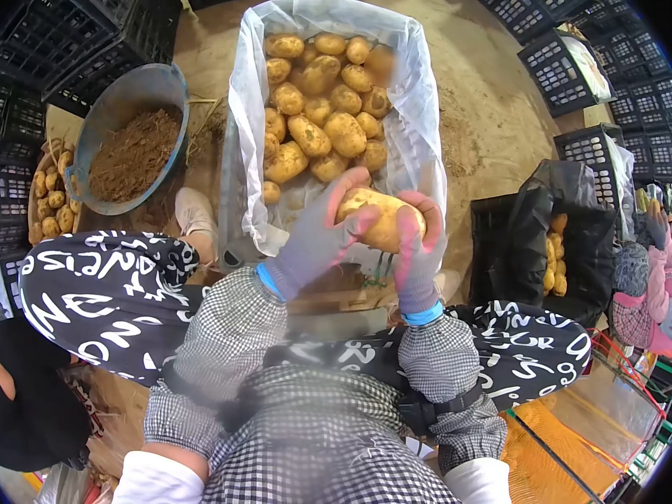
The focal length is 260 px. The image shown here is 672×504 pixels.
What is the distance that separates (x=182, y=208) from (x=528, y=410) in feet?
3.321

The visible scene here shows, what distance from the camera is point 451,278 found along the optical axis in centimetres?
66.2

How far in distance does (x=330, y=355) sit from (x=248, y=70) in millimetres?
474

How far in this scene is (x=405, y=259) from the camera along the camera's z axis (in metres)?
0.293

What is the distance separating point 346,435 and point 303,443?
5.8 cm

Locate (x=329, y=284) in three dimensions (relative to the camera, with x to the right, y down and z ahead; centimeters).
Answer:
(-1.7, 8.1, 64.0)

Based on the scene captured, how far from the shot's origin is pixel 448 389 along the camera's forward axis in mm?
278

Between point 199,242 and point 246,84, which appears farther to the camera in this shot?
point 199,242

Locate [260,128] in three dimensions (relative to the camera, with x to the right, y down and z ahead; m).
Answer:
(-0.131, -0.217, 0.405)

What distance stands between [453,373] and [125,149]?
0.863 meters

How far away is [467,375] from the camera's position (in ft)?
0.926

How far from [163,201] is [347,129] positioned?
0.522m

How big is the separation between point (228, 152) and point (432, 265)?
322 millimetres

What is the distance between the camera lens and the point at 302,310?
0.659 metres

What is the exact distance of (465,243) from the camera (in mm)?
706

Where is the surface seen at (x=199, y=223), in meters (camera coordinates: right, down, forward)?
(-0.310, -0.067, 0.532)

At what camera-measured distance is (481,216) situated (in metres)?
0.669

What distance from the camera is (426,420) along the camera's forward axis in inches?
11.43

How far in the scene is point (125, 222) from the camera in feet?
1.922
